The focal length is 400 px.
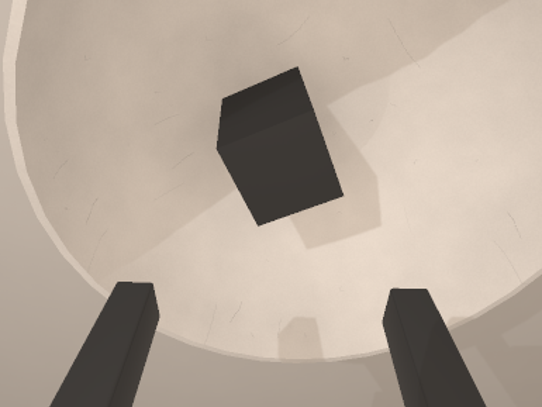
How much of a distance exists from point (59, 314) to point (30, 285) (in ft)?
0.104

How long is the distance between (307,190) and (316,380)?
0.781ft

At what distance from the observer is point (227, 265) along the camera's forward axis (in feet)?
0.679

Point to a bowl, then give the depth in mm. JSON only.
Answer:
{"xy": [404, 100], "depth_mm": 196}

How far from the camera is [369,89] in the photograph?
194 millimetres

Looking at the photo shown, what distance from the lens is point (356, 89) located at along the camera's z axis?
0.193 metres

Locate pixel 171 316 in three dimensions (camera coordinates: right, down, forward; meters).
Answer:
(-0.045, 0.050, 0.176)

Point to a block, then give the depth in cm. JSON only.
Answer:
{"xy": [276, 148], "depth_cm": 15.0}

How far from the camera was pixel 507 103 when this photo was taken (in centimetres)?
17.1

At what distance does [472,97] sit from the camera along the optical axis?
180mm

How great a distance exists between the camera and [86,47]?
13.7 cm

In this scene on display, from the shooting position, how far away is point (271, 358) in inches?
7.33

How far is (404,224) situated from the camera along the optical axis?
0.688 feet

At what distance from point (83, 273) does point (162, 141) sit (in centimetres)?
7.0

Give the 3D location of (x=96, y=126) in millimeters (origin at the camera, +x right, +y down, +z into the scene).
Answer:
(-68, -30, 156)
